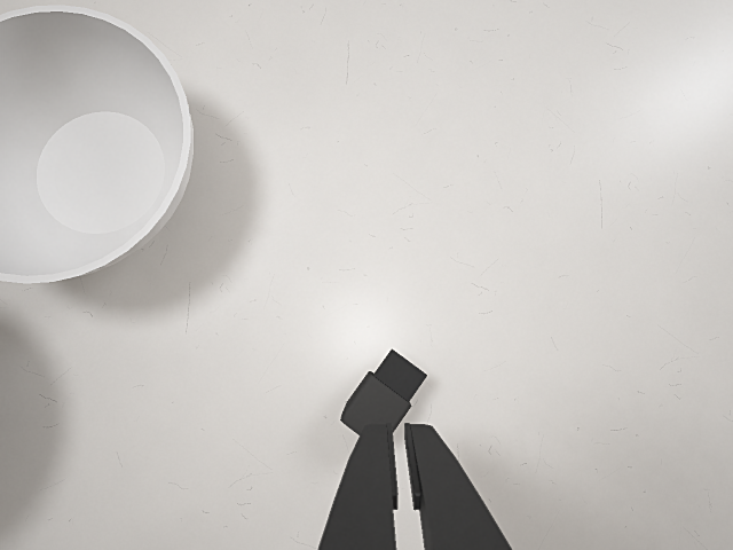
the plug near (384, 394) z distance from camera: 6.9 inches
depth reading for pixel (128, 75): 7.5 inches
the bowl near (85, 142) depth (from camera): 7.9 inches
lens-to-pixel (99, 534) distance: 7.2 inches
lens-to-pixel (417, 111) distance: 8.2 inches
